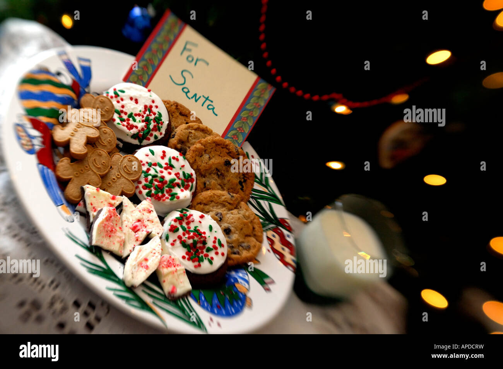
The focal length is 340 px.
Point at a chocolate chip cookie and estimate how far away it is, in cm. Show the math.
Location: (232, 224)
Edge pixels: (208, 191), (255, 255)
Span in pixels = √((255 − 208)² + (255 − 191)²) = 79 px
True span ≈ 7.2 cm
Distance = focal length × true span ÷ span in pixels = 340 × 7.2 ÷ 79 = 31.0 cm
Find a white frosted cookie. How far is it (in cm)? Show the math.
Location: (165, 178)
Edge pixels: (149, 146), (179, 208)
Span in pixels = √((179 − 149)² + (208 − 146)²) = 69 px
True span ≈ 5.8 cm
Distance = focal length × true span ÷ span in pixels = 340 × 5.8 ÷ 69 = 28.6 cm
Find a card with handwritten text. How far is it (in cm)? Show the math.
Location: (200, 79)
Edge pixels: (146, 41), (257, 118)
Span in pixels = √((257 − 146)² + (118 − 41)²) = 135 px
True span ≈ 11.7 cm
Distance = focal length × true span ÷ span in pixels = 340 × 11.7 ÷ 135 = 29.5 cm
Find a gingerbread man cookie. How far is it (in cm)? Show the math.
Location: (82, 173)
Edge pixels: (64, 190), (110, 157)
Span in pixels = √((110 − 64)² + (190 − 157)²) = 57 px
True span ≈ 4.1 cm
Distance = focal length × true span ÷ span in pixels = 340 × 4.1 ÷ 57 = 24.5 cm
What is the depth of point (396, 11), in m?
0.266
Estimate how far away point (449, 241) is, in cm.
31.0
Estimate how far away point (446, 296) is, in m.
0.320
